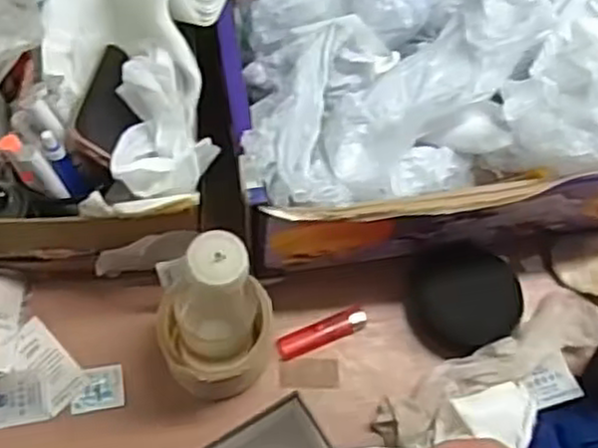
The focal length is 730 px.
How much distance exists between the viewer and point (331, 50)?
0.562 meters

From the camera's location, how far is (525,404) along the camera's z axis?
600 millimetres

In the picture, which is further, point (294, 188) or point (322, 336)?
point (322, 336)

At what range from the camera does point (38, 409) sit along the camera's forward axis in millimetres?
601

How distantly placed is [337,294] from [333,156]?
14.7 centimetres

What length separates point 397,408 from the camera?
60.3cm

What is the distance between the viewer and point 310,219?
532 millimetres

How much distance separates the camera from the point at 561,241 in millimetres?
685

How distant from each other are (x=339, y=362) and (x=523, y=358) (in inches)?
5.92

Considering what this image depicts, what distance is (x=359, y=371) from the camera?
63.1cm

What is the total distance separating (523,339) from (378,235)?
160mm

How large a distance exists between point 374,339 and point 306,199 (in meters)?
0.167

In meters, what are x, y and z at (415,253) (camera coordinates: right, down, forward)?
(0.099, 0.025, 0.648)

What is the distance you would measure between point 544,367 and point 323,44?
324 millimetres

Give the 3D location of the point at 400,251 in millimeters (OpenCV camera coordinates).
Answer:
(86, 23, 643)

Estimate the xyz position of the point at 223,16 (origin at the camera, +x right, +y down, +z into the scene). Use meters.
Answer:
(-0.062, -0.169, 0.588)

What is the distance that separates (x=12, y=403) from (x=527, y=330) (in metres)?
0.437

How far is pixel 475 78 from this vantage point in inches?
22.93

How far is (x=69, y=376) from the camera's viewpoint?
61.1cm
